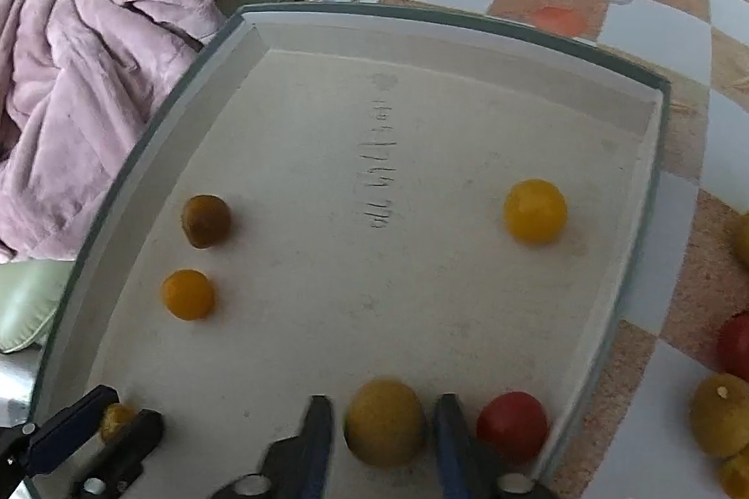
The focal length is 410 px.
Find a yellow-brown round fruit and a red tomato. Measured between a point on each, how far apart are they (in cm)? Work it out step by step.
Yellow-brown round fruit: pixel (385, 414), depth ≈ 11.1 cm
Red tomato: pixel (514, 422), depth ≈ 10.9 cm
Difference across the image ≈ 3.7 cm
Depth difference = 11.1 - 10.9 = 0.2 cm
Straight-line distance = sqrt(difference across the image^2 + depth difference^2) = sqrt(3.7^2 + 0.2^2) = 3.7 cm
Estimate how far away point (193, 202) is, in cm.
15.3
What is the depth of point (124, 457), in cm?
12.5
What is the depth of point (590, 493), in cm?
11.1
